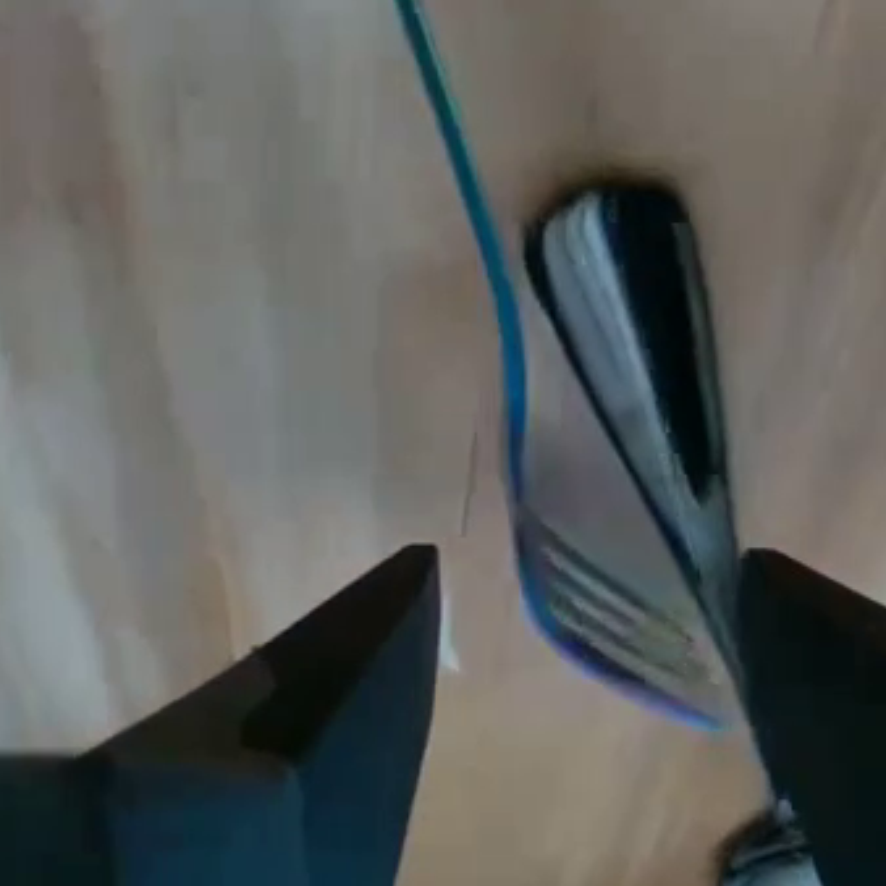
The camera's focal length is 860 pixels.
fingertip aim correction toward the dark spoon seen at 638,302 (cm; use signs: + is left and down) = [0, -4]
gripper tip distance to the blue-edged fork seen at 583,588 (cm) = 2
